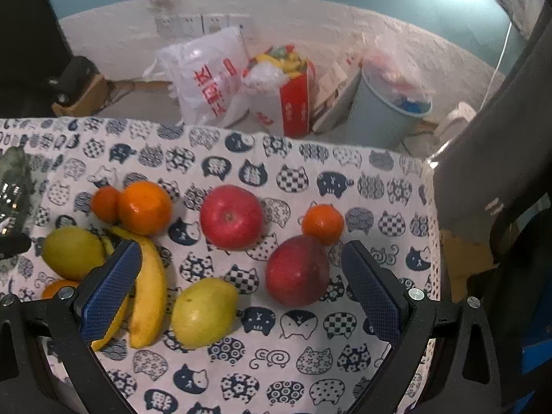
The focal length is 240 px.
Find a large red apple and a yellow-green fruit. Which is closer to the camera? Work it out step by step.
Large red apple: pixel (231, 212), depth ≈ 23.6 cm
Yellow-green fruit: pixel (205, 309), depth ≈ 19.1 cm
Comparison: 19.1 < 23.6
Closer to the camera: yellow-green fruit
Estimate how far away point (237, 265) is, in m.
0.267
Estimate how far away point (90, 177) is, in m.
0.308
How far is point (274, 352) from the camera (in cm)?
20.9
